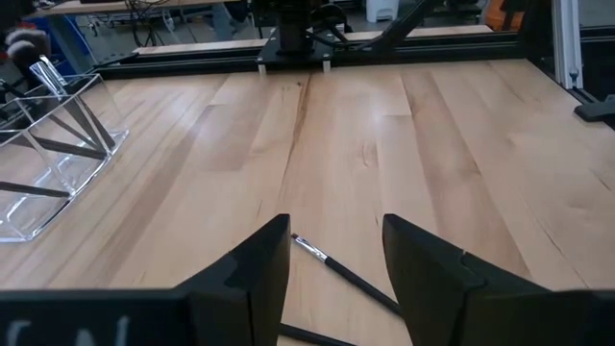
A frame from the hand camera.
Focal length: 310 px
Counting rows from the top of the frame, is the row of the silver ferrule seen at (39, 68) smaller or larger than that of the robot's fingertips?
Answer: smaller
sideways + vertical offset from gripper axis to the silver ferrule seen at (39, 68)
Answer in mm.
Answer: 314 millimeters left / 51 millimeters up
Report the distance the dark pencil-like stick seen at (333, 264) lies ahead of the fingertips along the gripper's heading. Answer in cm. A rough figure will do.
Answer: 9 centimeters
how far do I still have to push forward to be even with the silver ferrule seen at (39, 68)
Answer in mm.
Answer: 268 millimeters
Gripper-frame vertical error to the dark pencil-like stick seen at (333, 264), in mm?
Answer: 81 millimeters down
